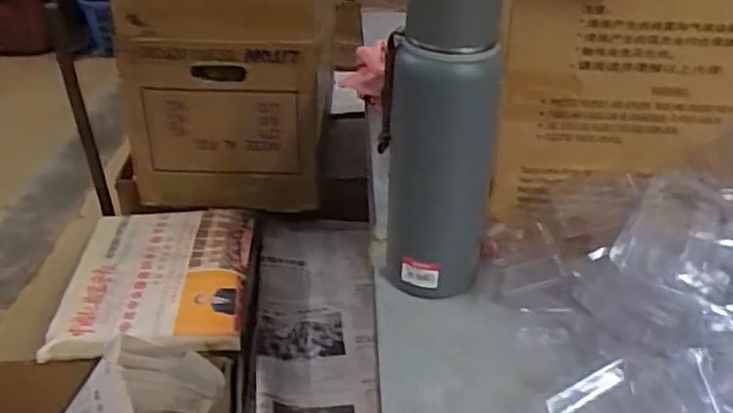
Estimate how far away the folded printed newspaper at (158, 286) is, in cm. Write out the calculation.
Edges: (37, 361), (252, 218)
Physical span ~ 41.3 cm
Apparent span = sqrt((252 - 37)**2 + (361 - 218)**2) = 258 px
Focal length ~ 690 px
Distance = focal length * physical span / apparent span = 690 * 41.3 / 258 = 110.5 cm
